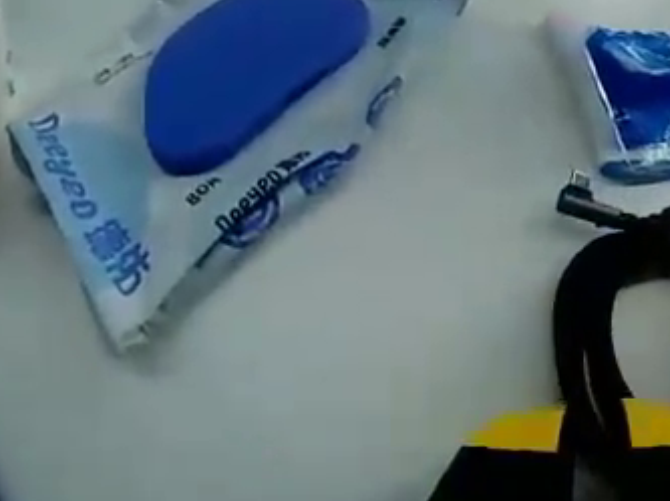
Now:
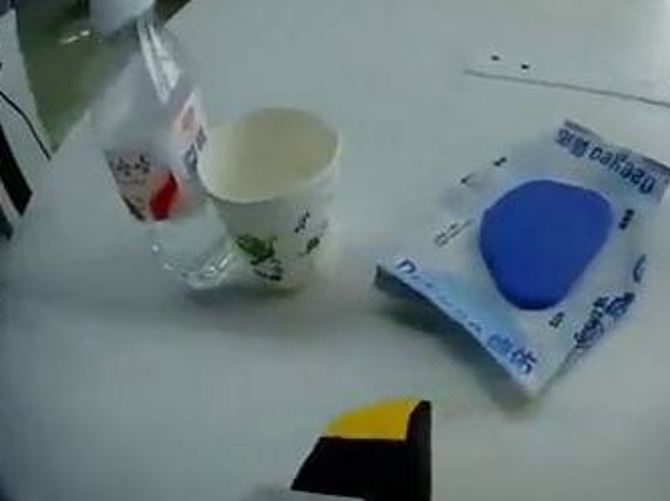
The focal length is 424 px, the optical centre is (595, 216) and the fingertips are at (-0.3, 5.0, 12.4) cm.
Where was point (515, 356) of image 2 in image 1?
[125, 260]
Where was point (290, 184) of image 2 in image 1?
out of view
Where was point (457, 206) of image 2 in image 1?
[148, 30]
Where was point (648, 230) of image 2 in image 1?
[434, 49]
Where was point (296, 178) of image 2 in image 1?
out of view
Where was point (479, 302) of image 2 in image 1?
[115, 168]
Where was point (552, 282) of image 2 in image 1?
[223, 128]
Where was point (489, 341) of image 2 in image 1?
[94, 233]
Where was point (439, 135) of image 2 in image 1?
out of view
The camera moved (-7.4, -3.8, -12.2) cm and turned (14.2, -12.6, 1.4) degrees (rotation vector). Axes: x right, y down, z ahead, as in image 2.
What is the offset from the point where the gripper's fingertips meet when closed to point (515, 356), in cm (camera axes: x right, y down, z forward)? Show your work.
In image 1: (125, 260)
Lens distortion: too large to triangulate
Estimated depth ≈ 20.4 cm
Right of the camera ≈ -4.0 cm
Down from the camera ≈ 7.1 cm
Offset = (right, down, depth) - fingertips = (-4.0, 7.1, 20.4) - (-0.3, 5.0, 12.4) = (-3.7, 2.1, 8.0) cm
Would the fingertips close on that exact spot? no
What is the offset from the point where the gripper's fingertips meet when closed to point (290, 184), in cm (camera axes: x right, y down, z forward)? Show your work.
In image 1: out of view, so can't triangulate
Estimated depth ≈ 18.7 cm
Right of the camera ≈ -16.6 cm
Down from the camera ≈ -1.8 cm
Offset = (right, down, depth) - fingertips = (-16.6, -1.8, 18.7) - (-0.3, 5.0, 12.4) = (-16.3, -6.8, 6.3) cm
Would the fingertips close on that exact spot? no
